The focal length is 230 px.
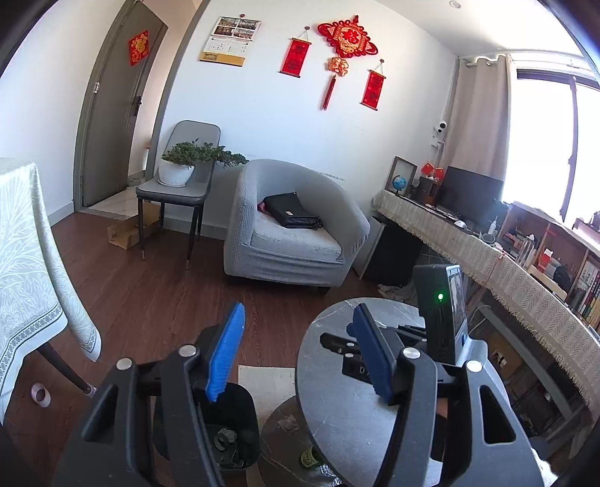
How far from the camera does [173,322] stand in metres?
0.854

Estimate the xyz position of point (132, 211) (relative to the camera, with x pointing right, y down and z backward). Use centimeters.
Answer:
(-144.7, -32.0, -161.3)

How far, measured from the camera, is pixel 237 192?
3.273ft

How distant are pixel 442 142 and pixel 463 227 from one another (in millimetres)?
1018

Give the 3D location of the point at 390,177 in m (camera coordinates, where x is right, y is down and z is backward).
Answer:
(0.742, -0.566, -1.679)

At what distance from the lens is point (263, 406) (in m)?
0.649

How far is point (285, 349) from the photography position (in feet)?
3.048

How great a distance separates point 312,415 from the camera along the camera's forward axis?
0.718 feet

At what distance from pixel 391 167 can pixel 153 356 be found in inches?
76.22

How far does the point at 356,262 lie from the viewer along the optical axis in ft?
5.998

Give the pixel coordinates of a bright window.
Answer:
[543, 142]

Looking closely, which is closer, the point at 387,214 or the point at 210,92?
the point at 210,92

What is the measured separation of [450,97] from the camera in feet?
4.580

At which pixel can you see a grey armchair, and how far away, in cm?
[294,244], 110.5 cm

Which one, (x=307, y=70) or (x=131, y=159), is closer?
(x=307, y=70)

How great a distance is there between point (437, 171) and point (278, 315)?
5.560ft

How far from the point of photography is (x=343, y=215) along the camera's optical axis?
1.245m

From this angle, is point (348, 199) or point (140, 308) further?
point (348, 199)

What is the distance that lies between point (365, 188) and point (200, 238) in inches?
51.65
